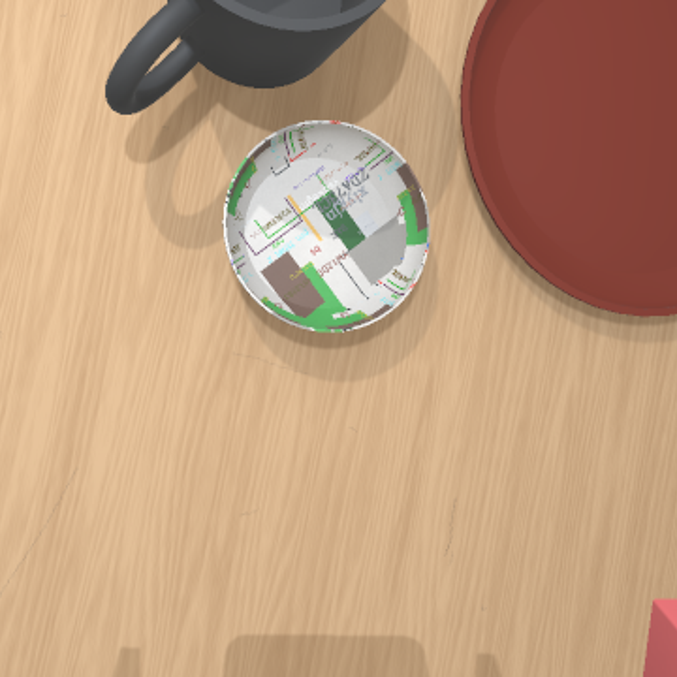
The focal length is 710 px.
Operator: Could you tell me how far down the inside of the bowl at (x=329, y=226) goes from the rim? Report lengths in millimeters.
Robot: 18 millimeters
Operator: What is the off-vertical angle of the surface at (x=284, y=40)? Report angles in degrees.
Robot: 6 degrees
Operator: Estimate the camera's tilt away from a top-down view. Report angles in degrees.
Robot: 15 degrees
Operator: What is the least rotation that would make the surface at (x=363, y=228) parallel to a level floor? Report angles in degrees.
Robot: 0 degrees
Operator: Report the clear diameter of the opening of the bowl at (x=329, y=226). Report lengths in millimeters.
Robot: 83 millimeters
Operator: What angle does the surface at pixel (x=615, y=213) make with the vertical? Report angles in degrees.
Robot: 90 degrees
